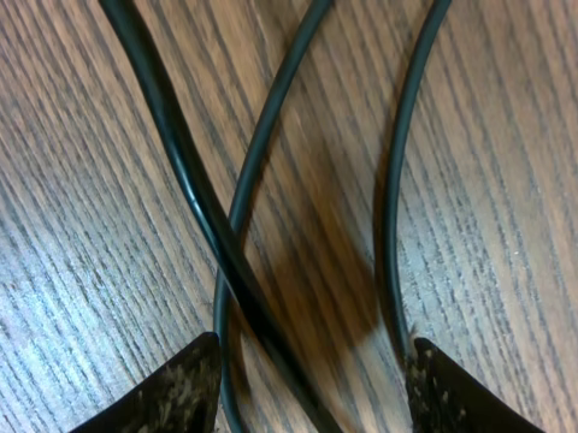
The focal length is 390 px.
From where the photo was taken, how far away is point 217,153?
0.103m

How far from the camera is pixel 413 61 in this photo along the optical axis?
0.325ft

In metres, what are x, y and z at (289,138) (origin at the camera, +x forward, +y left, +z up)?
(0.103, 0.000, 0.020)

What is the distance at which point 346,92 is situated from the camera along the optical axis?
0.101 meters

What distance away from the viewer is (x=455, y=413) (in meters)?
0.062

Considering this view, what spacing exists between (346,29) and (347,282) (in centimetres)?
6.7

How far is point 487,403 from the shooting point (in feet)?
0.198

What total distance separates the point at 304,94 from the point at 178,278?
6.0cm

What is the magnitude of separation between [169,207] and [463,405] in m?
0.081

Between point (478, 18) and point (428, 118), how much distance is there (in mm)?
29

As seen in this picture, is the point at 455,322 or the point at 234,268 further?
the point at 455,322

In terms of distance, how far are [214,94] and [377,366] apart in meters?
0.089

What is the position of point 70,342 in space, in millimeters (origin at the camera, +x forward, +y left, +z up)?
(111, 59, -34)

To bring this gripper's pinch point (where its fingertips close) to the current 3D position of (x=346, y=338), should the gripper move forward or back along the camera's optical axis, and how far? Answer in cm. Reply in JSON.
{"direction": "forward", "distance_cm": 1.8}

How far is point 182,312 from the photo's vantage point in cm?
11.0

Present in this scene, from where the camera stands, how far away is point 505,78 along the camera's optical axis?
102 millimetres

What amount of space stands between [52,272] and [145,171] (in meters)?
0.037

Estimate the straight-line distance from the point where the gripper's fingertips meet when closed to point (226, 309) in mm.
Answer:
29

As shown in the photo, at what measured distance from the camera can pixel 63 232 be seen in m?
0.106

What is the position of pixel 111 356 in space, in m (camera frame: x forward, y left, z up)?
(0.112, 0.049, -0.039)

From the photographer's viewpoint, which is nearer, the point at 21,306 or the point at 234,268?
the point at 234,268

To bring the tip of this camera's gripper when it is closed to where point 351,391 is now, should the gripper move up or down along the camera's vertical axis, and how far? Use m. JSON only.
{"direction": "down", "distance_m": 0.019}

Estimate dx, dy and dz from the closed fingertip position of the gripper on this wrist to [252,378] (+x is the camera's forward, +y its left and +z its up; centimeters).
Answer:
(2.0, 1.7, -1.3)

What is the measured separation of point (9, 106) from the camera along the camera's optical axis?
0.331ft
